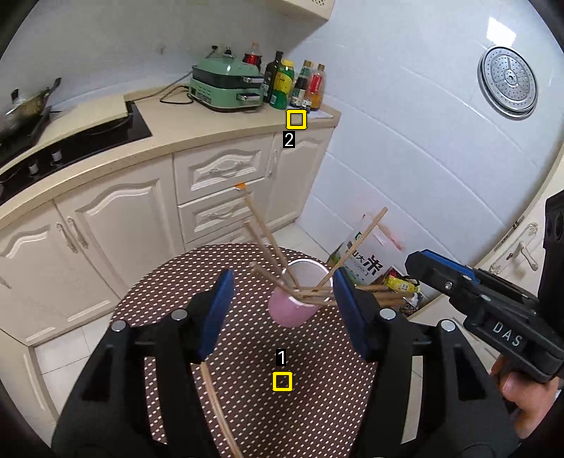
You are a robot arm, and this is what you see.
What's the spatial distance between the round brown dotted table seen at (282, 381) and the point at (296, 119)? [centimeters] Approx. 88.6 cm
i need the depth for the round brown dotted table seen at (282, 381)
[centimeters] Approx. 27.2 cm
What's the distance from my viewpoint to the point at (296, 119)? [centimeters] Approx. 85.0 cm
